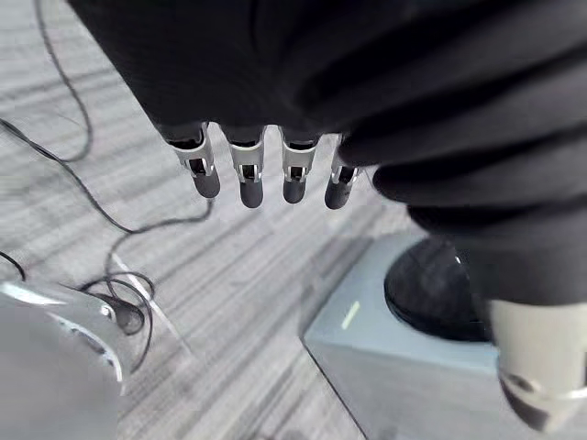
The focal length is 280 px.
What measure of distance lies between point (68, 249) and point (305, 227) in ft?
1.87

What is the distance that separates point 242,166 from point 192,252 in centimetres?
57.6

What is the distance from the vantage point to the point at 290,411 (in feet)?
2.57

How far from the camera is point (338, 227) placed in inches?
37.00

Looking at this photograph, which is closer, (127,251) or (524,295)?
(524,295)

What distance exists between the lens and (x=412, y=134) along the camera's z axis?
0.06 meters

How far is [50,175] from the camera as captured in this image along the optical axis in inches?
20.78

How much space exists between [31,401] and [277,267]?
1.929ft

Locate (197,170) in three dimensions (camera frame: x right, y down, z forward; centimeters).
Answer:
(-5.5, -3.1, 14.7)

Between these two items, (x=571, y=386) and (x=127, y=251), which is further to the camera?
(x=127, y=251)

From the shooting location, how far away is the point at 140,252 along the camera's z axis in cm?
61.3

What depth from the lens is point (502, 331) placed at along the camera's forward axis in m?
0.10

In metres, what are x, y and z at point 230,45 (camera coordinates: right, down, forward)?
(-0.017, -0.044, 0.067)

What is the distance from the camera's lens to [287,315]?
805mm

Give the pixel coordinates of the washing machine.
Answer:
[385,352]

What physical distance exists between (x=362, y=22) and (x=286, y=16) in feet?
0.05

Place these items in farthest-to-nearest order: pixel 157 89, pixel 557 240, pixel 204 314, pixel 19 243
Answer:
pixel 204 314, pixel 19 243, pixel 157 89, pixel 557 240

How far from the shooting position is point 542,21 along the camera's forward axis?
41 millimetres
